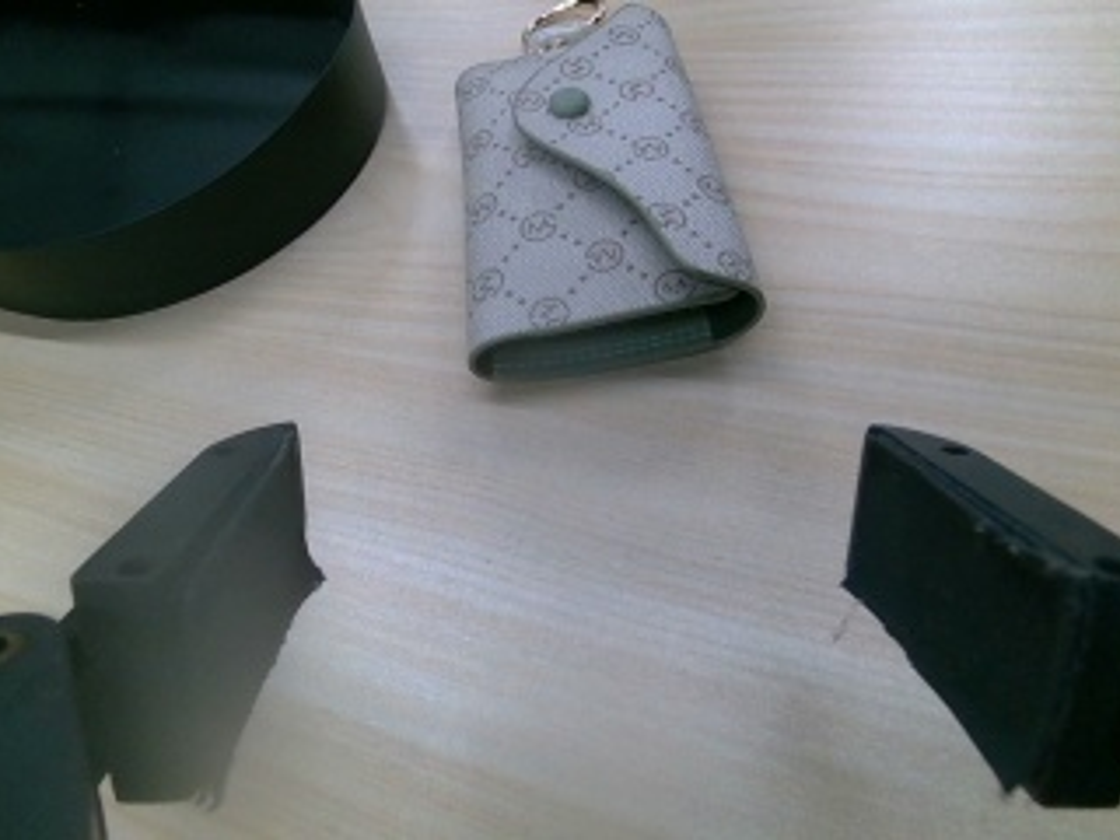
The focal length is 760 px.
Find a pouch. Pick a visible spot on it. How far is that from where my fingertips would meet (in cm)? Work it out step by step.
Where the fingertips would meet: at (570, 463), depth ≈ 11.2 cm
Pouch: at (610, 194), depth ≈ 17.5 cm
Forward = object depth − fingertip depth = 17.5 − 11.2 = 6.3 cm
Right of the fingertips ≈ 1.4 cm
Down from the fingertips ≈ -5.8 cm
Straight-line distance = √(forward² + right² + down²) = √(6.3² + 1.4² + (-5.8)²) = 8.7 cm
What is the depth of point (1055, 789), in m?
0.068
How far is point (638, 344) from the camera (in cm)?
17.1
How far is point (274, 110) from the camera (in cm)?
25.3
